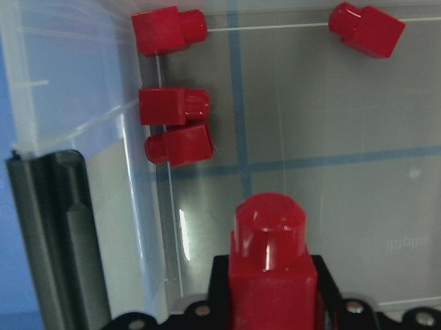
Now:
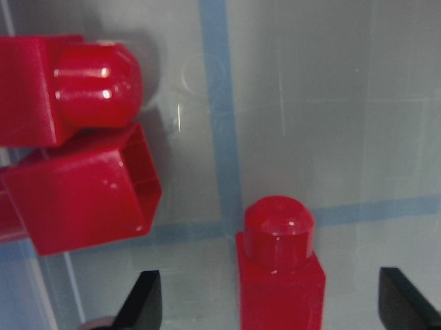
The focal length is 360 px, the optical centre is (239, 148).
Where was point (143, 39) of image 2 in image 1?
[208, 86]
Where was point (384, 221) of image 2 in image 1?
[313, 167]
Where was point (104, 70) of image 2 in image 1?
[200, 98]
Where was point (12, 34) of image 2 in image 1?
[159, 84]
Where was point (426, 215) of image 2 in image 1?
[333, 165]
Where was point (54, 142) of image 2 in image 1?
[183, 123]
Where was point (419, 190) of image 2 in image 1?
[328, 153]
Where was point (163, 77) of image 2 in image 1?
[215, 101]
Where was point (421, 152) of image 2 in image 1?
[327, 135]
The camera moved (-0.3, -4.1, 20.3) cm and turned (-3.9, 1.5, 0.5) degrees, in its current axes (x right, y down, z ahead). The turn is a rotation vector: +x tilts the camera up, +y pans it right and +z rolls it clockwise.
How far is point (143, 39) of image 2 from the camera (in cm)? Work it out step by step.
Match in image 1: (208, 86)
Lens distortion: small
Without the rotation = (208, 86) rotated by (3.9, -1.5, -0.5) degrees = (197, 61)
Shift in x = 197 - 143 = 54 px
Pixels from centre = 197 - 239 = -42 px
Depth = (focal length * move right - pixels from centre * move ahead) / shift = (360 * (-0.3) - (-42) * 20.3) / 54 = (-108 - (-852.6)) / 54 = 744.6 / 54 = 13.8 cm
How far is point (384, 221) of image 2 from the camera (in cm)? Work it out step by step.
Match in image 1: (313, 167)
Lens distortion: small
Without the rotation = (313, 167) rotated by (3.9, -1.5, -0.5) degrees = (303, 142)
Shift in x = 303 - 384 = -81 px
Pixels from centre = 303 - 239 = 64 px
Depth = (focal length * move right - pixels from centre * move ahead) / shift = (360 * (-0.3) - 64 * 20.3) / (-81) = (-108 - 1299.2) / (-81) = -1407.2 / (-81) = 17.4 cm
